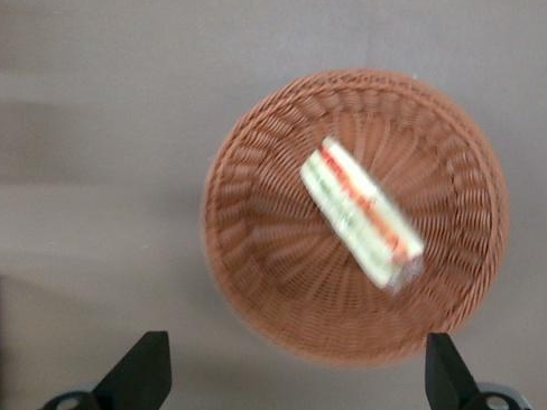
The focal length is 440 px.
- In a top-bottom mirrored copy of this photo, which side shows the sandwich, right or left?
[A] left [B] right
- [B] right
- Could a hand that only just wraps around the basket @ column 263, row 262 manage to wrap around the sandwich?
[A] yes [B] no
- [A] yes
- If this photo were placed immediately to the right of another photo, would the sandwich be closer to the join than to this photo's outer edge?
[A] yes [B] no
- [B] no
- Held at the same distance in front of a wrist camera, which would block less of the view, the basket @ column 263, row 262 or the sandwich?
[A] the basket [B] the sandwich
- [B] the sandwich
